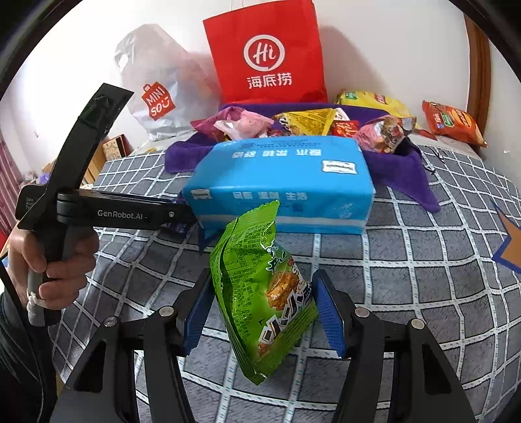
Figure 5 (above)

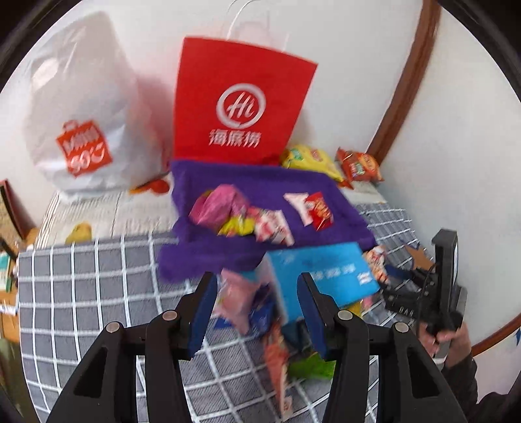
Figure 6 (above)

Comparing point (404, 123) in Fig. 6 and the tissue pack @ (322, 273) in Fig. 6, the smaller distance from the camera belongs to the tissue pack @ (322, 273) in Fig. 6.
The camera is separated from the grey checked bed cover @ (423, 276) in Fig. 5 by five inches.
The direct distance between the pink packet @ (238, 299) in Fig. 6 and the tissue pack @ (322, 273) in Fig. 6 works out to four inches.
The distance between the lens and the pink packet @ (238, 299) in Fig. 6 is eight inches.
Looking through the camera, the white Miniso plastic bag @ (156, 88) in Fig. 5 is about fourteen inches away.
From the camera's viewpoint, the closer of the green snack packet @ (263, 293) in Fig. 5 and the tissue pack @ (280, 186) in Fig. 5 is the green snack packet.
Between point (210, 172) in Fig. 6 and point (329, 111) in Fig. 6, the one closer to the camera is point (210, 172) in Fig. 6.
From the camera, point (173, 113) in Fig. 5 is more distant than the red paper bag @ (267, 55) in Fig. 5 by four inches.
